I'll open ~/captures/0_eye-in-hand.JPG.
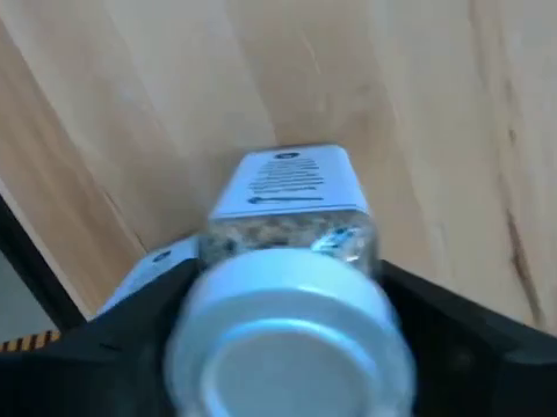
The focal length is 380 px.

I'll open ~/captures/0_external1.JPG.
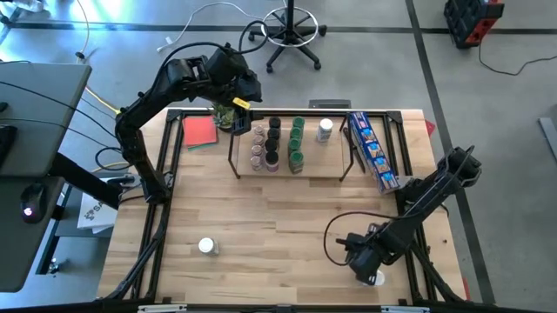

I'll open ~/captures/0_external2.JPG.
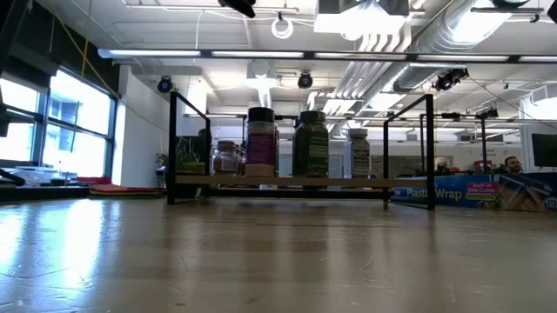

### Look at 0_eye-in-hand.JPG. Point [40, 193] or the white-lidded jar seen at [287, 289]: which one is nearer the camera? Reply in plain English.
The white-lidded jar seen at [287, 289] is closer to the camera.

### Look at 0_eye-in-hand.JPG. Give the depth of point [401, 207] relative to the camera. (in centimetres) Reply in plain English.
16.8 centimeters or so.

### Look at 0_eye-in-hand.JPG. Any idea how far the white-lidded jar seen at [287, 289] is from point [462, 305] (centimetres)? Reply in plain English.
About 3.9 centimeters, straight-line.

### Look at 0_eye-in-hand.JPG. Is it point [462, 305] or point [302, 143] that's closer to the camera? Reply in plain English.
Point [462, 305], by the look of it.

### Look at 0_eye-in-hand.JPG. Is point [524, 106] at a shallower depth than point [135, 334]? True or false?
False

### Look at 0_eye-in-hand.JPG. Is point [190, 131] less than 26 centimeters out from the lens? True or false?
True

